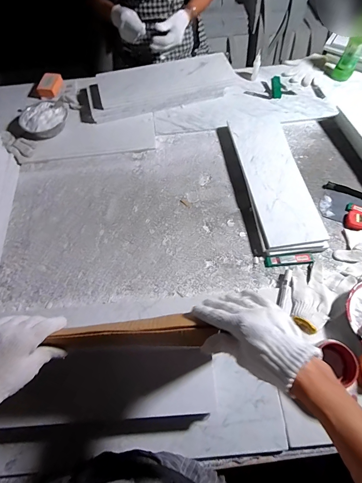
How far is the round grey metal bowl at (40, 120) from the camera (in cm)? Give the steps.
Opposite edges: (17, 119), (66, 119)
Physical size ≈ 15.9 cm
Size in the image = 66 - 17 = 49 px
Focal length ≈ 280 px
Distance = focal length · physical size / size in the image = 280 · 15.9 / 49 = 90.9 cm
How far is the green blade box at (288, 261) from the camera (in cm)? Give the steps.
Opposite edges: (264, 262), (312, 258)
Physical size ≈ 12.1 cm
Size in the image = √((312 - 264)² + (262 - 258)²) = 48 px
Distance = focal length · physical size / size in the image = 280 · 12.1 / 48 = 70.6 cm
